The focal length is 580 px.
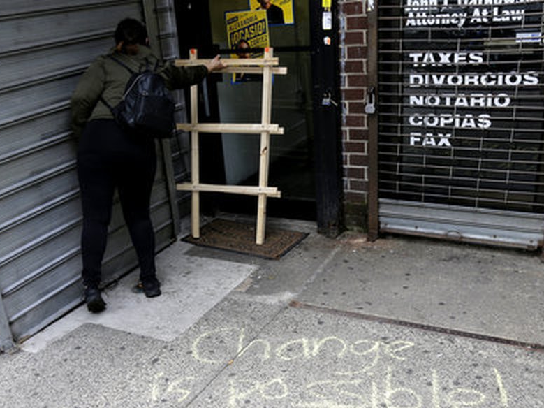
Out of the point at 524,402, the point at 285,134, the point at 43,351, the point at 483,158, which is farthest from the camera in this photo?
the point at 285,134

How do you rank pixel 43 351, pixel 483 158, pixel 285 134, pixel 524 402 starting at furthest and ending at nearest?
pixel 285 134
pixel 483 158
pixel 43 351
pixel 524 402

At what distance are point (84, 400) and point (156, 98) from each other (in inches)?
75.3

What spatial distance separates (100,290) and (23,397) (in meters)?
1.00

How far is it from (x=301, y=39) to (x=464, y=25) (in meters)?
1.31

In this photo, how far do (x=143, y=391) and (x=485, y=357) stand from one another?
1.94m

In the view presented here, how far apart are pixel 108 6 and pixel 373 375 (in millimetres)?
3257

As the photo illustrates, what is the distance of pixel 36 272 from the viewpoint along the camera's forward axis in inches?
154

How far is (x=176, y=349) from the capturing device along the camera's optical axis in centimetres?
362

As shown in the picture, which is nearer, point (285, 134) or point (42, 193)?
point (42, 193)

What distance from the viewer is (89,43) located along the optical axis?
421 centimetres

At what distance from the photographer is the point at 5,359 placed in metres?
3.66

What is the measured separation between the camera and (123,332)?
12.7 feet

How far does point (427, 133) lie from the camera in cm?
459

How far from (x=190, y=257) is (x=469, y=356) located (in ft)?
8.05

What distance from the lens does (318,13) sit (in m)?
4.53

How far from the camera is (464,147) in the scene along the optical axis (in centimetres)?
448

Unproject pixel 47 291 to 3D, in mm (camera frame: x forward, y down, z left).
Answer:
(4017, 612, 1571)

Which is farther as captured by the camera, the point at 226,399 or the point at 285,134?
the point at 285,134

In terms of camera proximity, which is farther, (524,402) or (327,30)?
(327,30)

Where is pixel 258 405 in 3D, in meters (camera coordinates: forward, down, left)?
(3.06, 1.06, 0.07)

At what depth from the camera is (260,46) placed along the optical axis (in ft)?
16.5

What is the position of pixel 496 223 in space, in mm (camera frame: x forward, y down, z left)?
(4493, 153, -1723)
